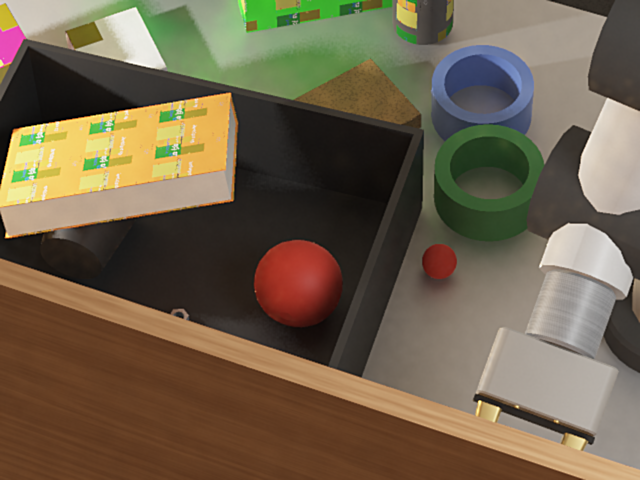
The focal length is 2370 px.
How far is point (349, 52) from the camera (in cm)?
242.0
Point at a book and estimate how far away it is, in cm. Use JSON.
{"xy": [120, 165], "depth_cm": 213.6}
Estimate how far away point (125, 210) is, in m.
2.118
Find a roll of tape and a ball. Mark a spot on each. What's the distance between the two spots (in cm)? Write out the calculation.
Roll of tape: at (481, 72), depth ≈ 237.4 cm
Ball: at (439, 261), depth ≈ 222.6 cm
Gap in the image plane ≈ 19.4 cm
Depth gap = 237.4 - 222.6 = 14.8 cm
Distance = sqrt(gap in the image plane^2 + depth gap^2) = sqrt(19.4^2 + 14.8^2) = 24.4 cm
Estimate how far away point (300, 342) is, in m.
2.209
